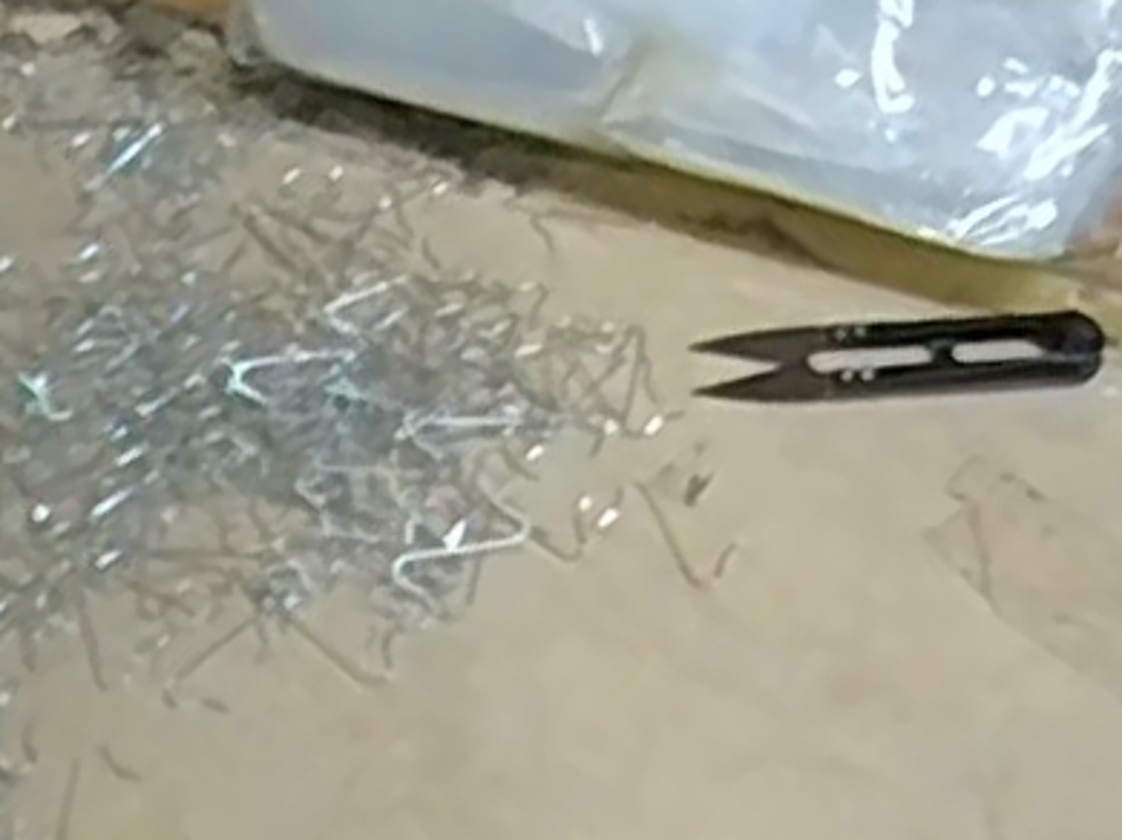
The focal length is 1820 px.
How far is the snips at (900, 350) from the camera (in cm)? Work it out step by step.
Endpoints: (705, 386), (1103, 358)
True size ≈ 10.6 cm
Size in the image = √((1103 − 705)² + (386 − 358)²) = 399 px
Depth = focal length × true size ÷ size in the image = 1820 × 10.6 ÷ 399 = 48.4 cm
